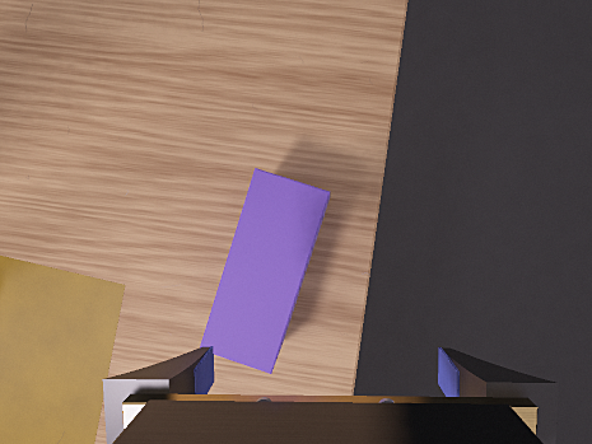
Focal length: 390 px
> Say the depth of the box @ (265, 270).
244 millimeters
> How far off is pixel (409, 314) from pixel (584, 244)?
571 millimeters
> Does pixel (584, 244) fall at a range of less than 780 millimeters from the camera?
No
